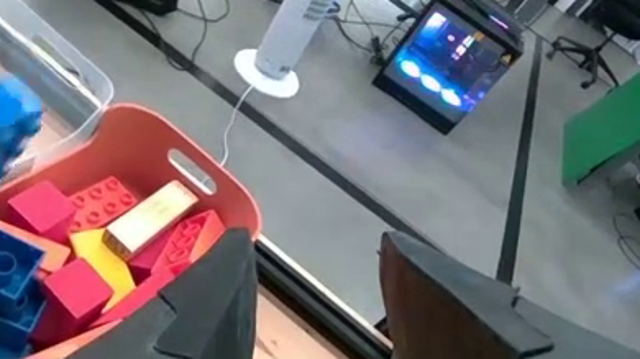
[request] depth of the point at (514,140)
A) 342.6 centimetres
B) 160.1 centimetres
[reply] A
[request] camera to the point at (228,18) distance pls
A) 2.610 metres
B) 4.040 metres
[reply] A
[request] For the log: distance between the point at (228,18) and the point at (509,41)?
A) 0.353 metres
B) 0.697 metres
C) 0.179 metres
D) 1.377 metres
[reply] D
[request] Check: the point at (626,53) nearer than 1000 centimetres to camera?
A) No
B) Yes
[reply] B
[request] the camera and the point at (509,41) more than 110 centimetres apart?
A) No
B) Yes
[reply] B
